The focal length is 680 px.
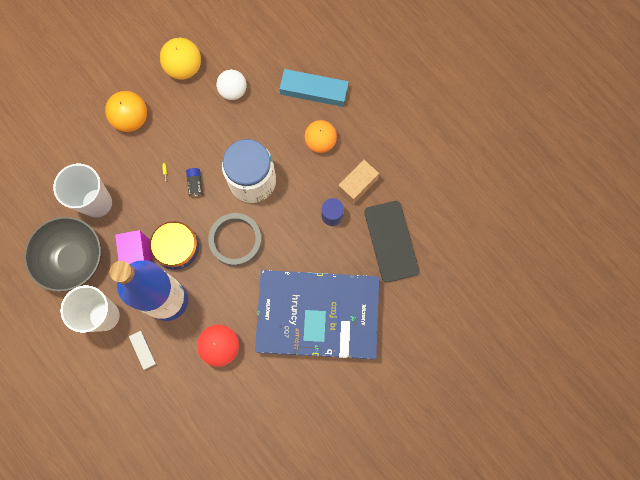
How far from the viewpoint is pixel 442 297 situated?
124.5 cm

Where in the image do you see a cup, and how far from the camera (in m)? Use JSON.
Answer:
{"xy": [82, 190], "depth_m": 1.264}

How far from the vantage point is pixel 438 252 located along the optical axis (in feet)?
4.146

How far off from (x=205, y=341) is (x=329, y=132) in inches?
17.23

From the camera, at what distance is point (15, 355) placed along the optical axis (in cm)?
122.2

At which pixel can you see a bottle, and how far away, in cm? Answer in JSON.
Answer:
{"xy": [149, 289], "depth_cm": 102.9}

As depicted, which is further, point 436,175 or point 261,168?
point 436,175

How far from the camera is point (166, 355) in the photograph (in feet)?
4.011

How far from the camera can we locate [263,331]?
119.6cm

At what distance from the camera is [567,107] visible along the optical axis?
1326 millimetres

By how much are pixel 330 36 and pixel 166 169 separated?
41.8 cm

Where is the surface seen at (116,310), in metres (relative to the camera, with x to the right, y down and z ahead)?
(-0.361, 0.125, 1.213)

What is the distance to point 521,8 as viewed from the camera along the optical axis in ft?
4.504

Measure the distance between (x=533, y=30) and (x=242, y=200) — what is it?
2.200 ft

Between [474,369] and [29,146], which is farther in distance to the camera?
[29,146]

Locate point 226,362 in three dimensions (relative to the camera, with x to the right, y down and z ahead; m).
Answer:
(-0.161, 0.211, 1.176)

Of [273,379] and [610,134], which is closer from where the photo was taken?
[273,379]

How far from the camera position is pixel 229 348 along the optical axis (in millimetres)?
1167

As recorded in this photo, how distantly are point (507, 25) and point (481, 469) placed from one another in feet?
2.786
